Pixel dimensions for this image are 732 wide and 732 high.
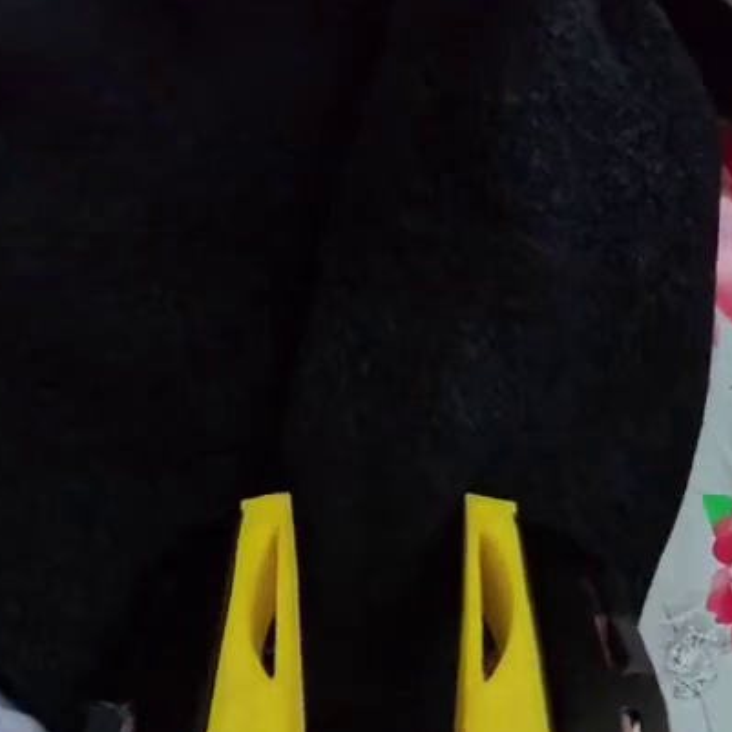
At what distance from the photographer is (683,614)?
0.653ft

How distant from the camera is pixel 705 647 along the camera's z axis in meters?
0.20

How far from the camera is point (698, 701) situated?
0.19 m

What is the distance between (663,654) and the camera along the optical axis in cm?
19.3
